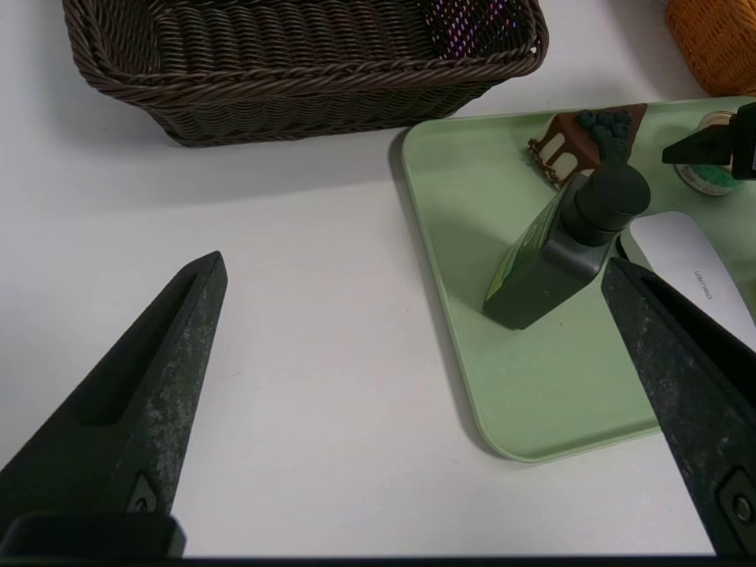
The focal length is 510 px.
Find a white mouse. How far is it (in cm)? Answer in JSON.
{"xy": [666, 245], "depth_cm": 37.6}
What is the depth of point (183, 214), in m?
0.361
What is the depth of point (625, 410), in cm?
35.2
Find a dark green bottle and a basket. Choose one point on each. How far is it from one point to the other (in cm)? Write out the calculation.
Dark green bottle: at (554, 261), depth ≈ 27.6 cm
Basket: at (270, 81), depth ≈ 29.2 cm
Difference in the image plane ≈ 18.9 cm
Depth difference = 29.2 − 27.6 = 1.6 cm
Total distance = √(difference in the image plane² + depth difference²) = √(18.9² + 1.6²) = 19.0 cm
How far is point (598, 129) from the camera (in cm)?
38.0
